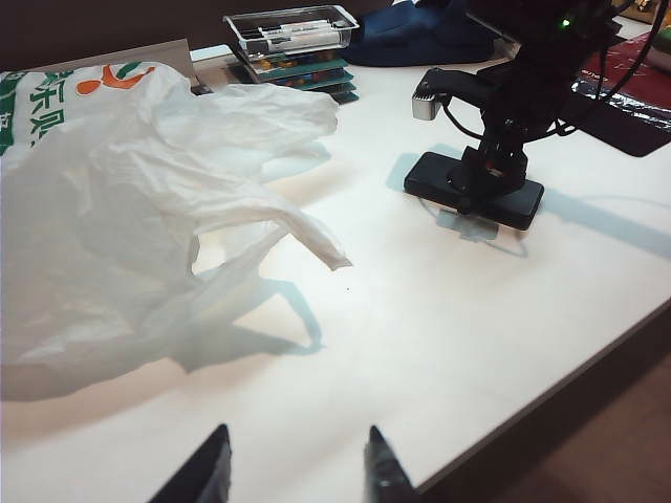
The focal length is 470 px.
I need to line up with the bag at (124,167). How far sideways?
=> left: 11.9 cm
Robot self-check: advance 40 cm in gripper direction; still short of the bag at (124,167)?
=> nope
